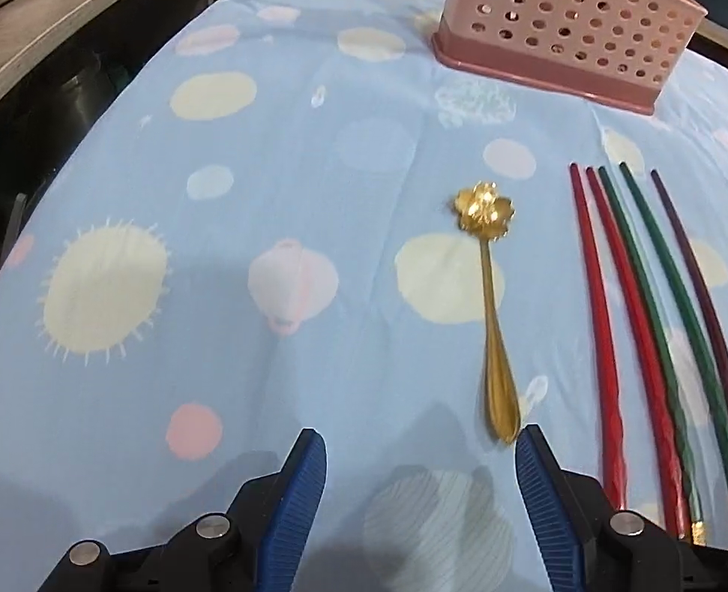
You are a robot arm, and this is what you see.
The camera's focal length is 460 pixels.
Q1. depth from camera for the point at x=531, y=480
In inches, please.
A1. 3.9

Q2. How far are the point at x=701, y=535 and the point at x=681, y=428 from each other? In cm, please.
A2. 4.6

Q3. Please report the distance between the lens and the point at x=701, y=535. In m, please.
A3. 0.121

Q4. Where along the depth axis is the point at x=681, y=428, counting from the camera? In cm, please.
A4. 14.7

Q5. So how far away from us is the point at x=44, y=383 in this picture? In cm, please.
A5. 14.6

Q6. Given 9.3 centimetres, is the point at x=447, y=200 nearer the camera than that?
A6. no

